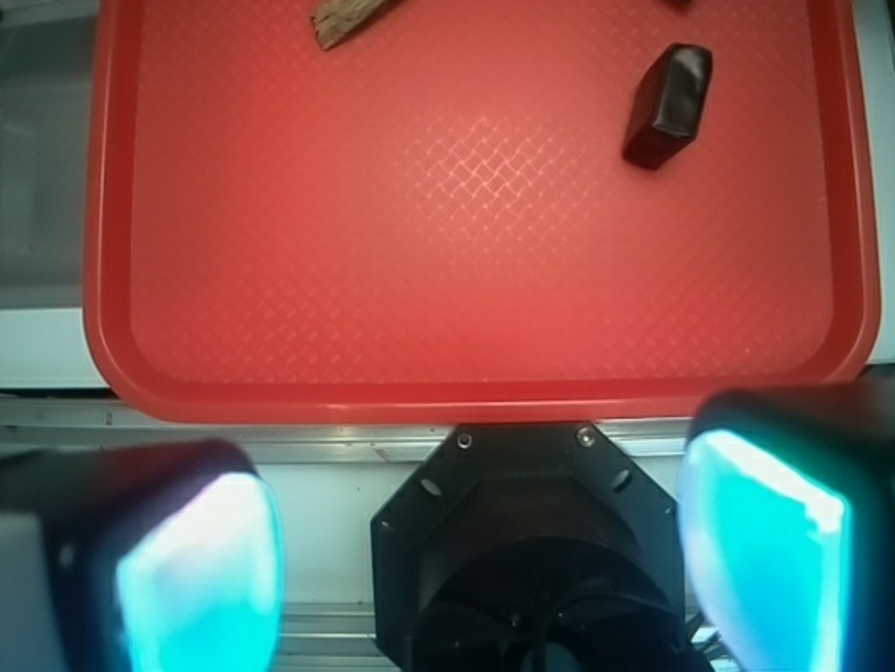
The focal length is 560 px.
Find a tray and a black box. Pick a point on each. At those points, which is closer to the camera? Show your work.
Tray: pixel (478, 322), depth ~ 27.7 cm
Black box: pixel (671, 104), depth ~ 24.6 cm
Compare the depths: 24.6 < 27.7
Answer: black box
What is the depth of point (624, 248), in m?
0.281
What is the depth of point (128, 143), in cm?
27.5
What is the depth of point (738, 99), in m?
0.287
